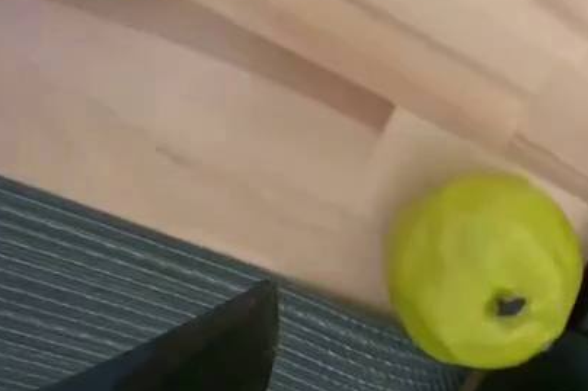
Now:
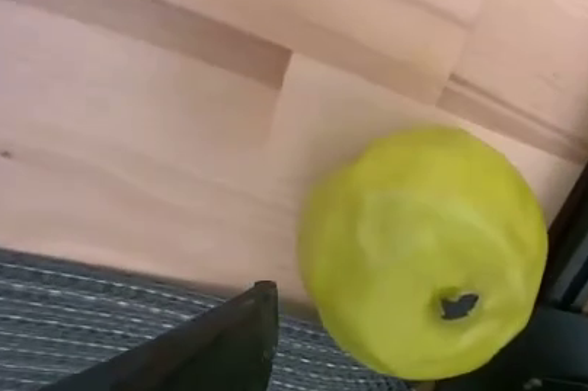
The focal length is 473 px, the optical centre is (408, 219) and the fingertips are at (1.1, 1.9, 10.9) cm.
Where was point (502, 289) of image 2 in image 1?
[546, 299]
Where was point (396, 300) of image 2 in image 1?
[464, 295]
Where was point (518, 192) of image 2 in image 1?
[564, 229]
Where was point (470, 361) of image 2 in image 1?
[516, 354]
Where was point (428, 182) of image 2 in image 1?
[497, 210]
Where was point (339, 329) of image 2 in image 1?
[414, 320]
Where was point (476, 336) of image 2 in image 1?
[522, 333]
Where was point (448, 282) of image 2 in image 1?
[504, 286]
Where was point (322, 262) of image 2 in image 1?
[409, 261]
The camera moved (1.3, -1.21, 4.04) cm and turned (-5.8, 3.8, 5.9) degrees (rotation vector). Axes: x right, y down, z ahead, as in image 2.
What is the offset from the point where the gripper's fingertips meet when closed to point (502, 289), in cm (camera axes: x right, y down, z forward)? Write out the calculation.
Match in image 1: (546, 299)
Lens distortion: small
Corrected for the turn = (546, 299) rotated by (5.8, -3.8, -5.9) degrees = (516, 237)
Parallax in y = 237 - 289 = -52 px
Pixels from centre = 237 - 219 = 18 px
Depth = (focal length × move down - pixels from centre × move ahead) / parallax = (473 × (-1.21) - 18 × 4.04) / (-52) = (-572.33 - 72.72) / (-52) = -645.05 / (-52) = 12.4 cm
Right of the camera = (x - centre x) × depth / focal length = (502 - 408) × 12.4 / 473 = 2.5 cm
Down from the camera = (y - centre y) × depth / focal length = (289 - 219) × 12.4 / 473 = 1.8 cm
From the fingertips = (right, down, depth) - fingertips = (2.5, 1.8, 12.4) - (1.1, 1.9, 10.9) = (1.4, -0.1, 1.5) cm
Would the fingertips close on that exact spot? maybe
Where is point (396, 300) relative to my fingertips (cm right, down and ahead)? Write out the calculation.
Match in image 1: (464, 295)
Lens distortion: small
Corrected for the turn = (464, 295) rotated by (5.8, -3.8, -5.9) degrees = (437, 242)
Parallax in y = 242 - 300 = -58 px
Pixels from centre = 242 - 219 = 23 px
Depth = (focal length × move down - pixels from centre × move ahead) / parallax = (473 × (-1.21) - 23 × 4.04) / (-58) = (-572.33 - 92.92) / (-58) = -665.25 / (-58) = 11.5 cm
Right of the camera = (x - centre x) × depth / focal length = (396 - 408) × 11.5 / 473 = -0.3 cm
Down from the camera = (y - centre y) × depth / focal length = (300 - 219) × 11.5 / 473 = 2.0 cm
From the fingertips = (right, down, depth) - fingertips = (-0.3, 2.0, 11.5) - (1.1, 1.9, 10.9) = (-1.4, 0.1, 0.6) cm
Would the fingertips close on that exact spot? maybe
